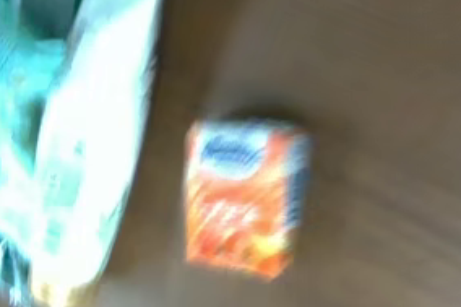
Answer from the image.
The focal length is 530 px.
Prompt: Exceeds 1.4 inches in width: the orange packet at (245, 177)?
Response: Yes.

